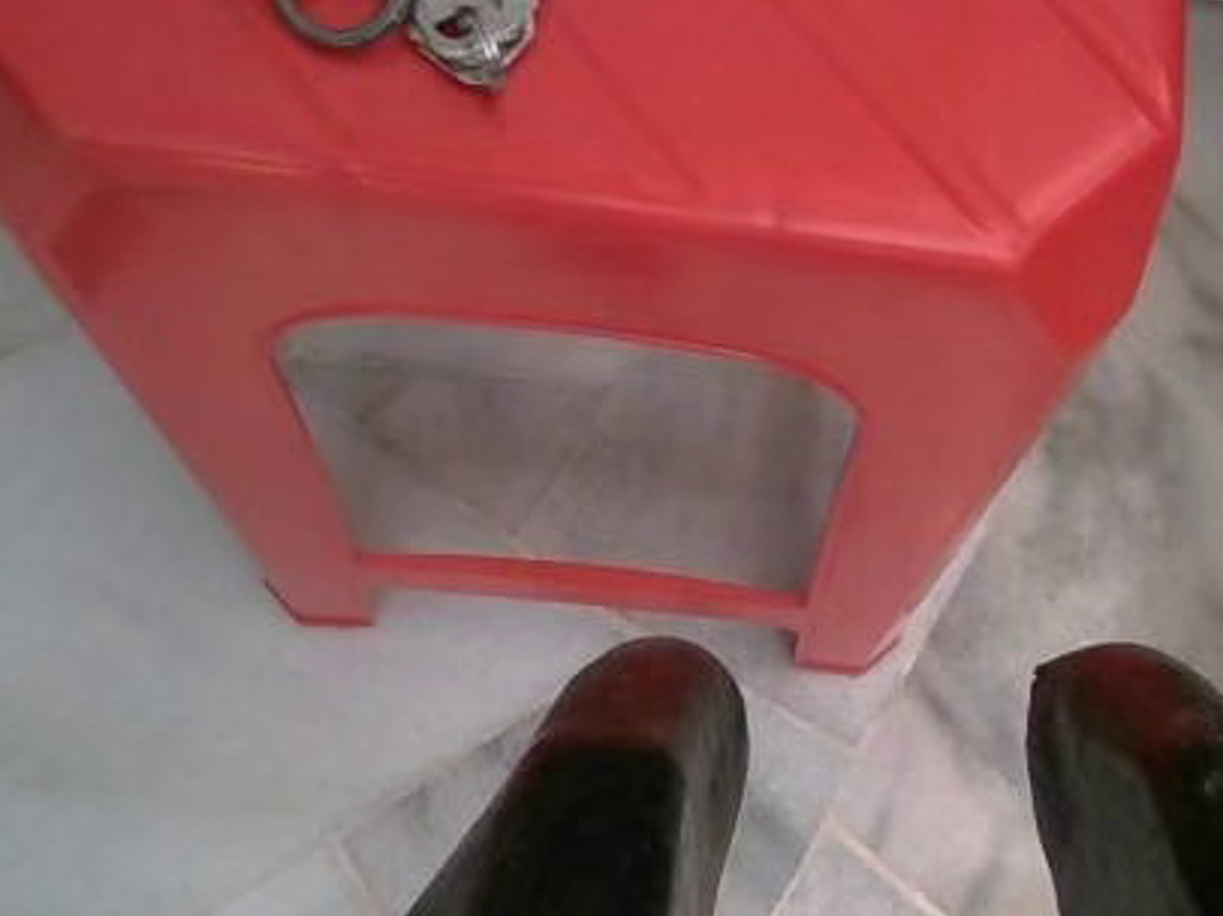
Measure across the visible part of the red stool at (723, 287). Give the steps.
True size ≈ 24.9 cm
Opposite edges: (55, 287), (1134, 287)
Apparent size = 1134 − 55 = 1079 px
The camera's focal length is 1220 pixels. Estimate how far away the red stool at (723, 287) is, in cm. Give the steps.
Depth = focal length × true size / apparent size = 1220 × 24.9 / 1079 = 28.2 cm
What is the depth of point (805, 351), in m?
0.291
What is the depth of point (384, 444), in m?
0.678
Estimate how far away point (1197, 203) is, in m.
0.795
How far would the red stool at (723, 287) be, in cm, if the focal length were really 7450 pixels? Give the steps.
Depth = focal length × true size / apparent size = 7450 × 24.9 / 1079 = 171.9 cm
